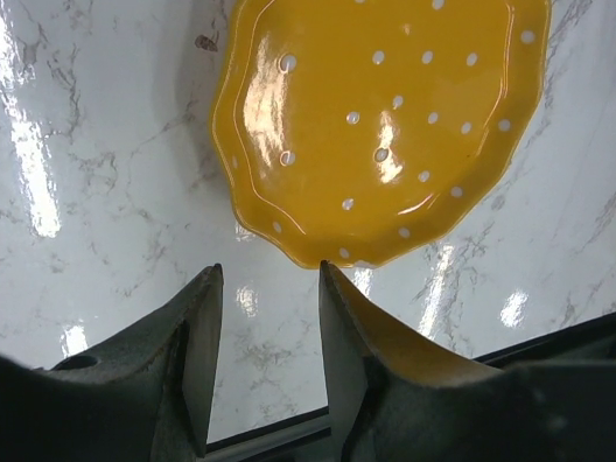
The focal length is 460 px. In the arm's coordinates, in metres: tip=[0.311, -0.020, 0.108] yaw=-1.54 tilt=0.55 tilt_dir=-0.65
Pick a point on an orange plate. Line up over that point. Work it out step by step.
Orange plate: pixel (377, 100)
Where the gripper would land: (200, 171)
Offset right in the image ≈ 0.095 m
Offset up in the image ≈ 0.030 m
Image right, in the arm's axes = (cos(yaw), sin(yaw)) = (cos(-1.54), sin(-1.54)) = (0.031, -1.000)
Image up, in the arm's axes = (-sin(yaw), cos(yaw)) = (1.000, 0.031)
Move = offset right × image right + offset up × image up = 0.095 × (0.031, -1.000) + 0.030 × (1.000, 0.031) = (0.033, -0.094) m
New position = tip + move = (0.311, -0.020) + (0.033, -0.094) = (0.344, -0.114) m
Length of the move = √(0.033² + (-0.094)²) = 0.100 m
Lined up already (within 0.02 m)? 0.100 ≥ 0.02, so no
